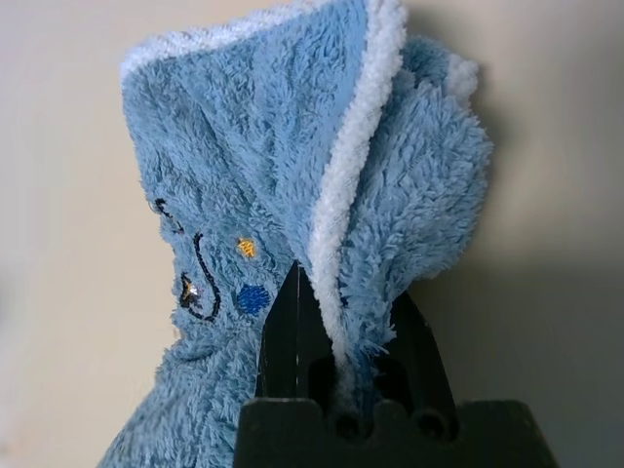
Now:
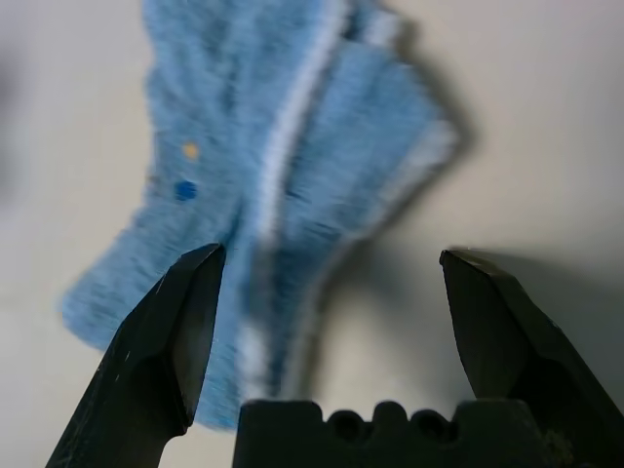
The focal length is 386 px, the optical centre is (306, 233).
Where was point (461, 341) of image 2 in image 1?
on the gripper
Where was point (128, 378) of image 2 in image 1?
on the gripper
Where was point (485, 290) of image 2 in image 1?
on the gripper
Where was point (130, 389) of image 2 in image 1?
on the gripper
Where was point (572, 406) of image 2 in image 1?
on the gripper
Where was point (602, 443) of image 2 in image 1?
on the gripper
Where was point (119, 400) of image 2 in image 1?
on the gripper
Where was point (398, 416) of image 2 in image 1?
on the gripper
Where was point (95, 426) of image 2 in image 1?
on the gripper
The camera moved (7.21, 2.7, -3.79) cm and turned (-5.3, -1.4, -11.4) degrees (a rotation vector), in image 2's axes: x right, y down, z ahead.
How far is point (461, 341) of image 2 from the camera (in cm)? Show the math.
In image 1: it moves with the camera, so can't triangulate
Depth by eye ≈ 10.5 cm
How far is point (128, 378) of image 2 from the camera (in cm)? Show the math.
In image 1: it moves with the camera, so can't triangulate
Depth by eye ≈ 7.0 cm
